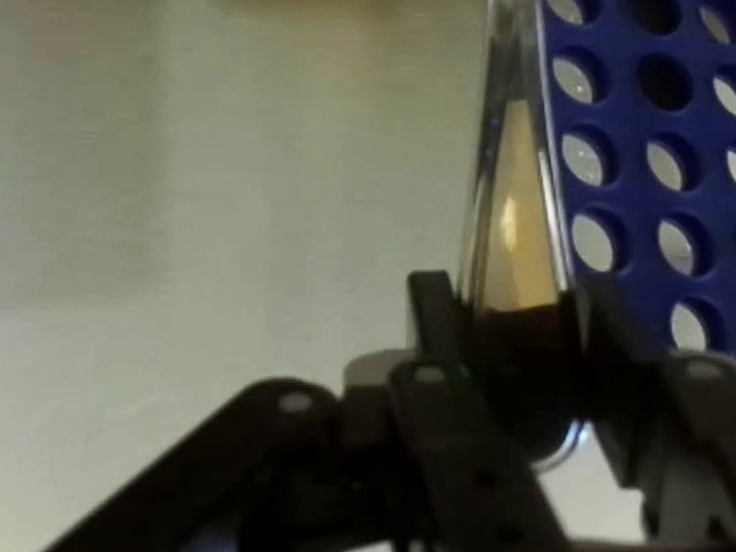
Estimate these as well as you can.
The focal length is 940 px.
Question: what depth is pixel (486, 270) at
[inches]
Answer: 6.1 in

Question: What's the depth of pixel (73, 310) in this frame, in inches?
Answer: 15.5 in

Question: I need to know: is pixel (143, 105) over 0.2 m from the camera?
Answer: Yes

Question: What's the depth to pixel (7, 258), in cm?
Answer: 38.3 cm

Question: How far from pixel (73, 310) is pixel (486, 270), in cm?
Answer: 27.8 cm

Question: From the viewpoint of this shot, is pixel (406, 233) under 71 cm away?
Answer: Yes

